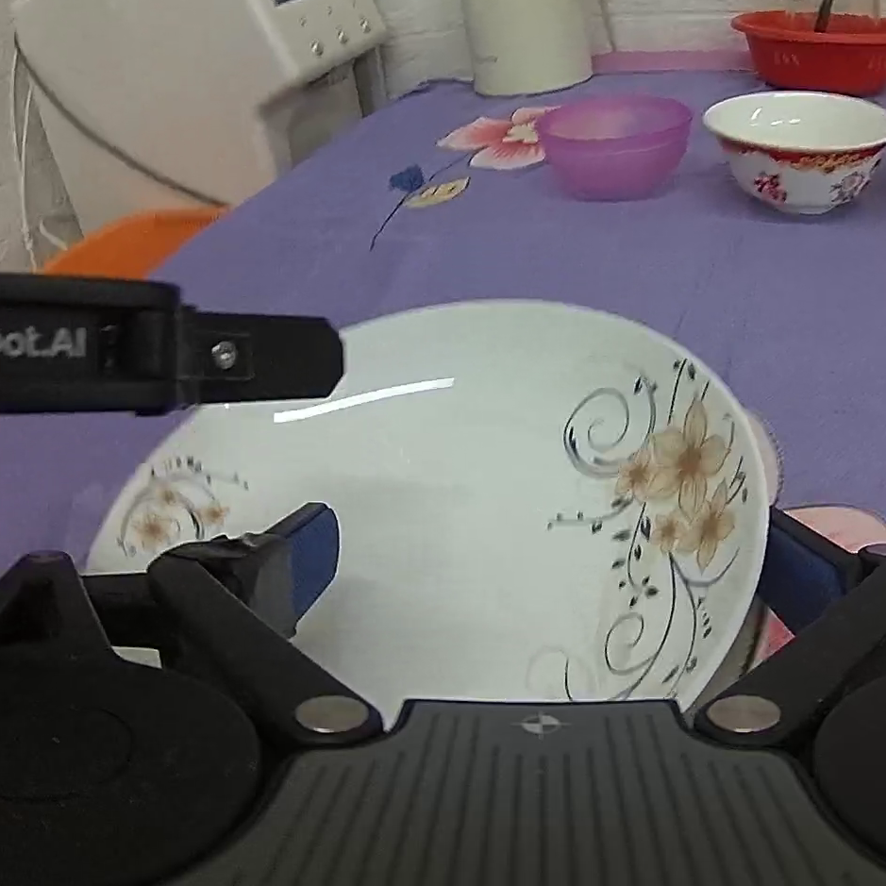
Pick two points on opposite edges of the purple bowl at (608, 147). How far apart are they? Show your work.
Real span ~ 8.4 cm
Edge pixels: (543, 147), (686, 147)
Span in pixels = 686 - 543 = 143 px
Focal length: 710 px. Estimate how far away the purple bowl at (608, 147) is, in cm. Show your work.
Distance = focal length * real span / span in pixels = 710 * 8.4 / 143 = 41.7 cm
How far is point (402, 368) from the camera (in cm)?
17.4
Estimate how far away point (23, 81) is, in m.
0.743
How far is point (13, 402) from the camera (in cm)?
8.3
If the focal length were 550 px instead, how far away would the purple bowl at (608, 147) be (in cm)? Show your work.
Distance = focal length * real span / span in pixels = 550 * 8.4 / 143 = 32.3 cm
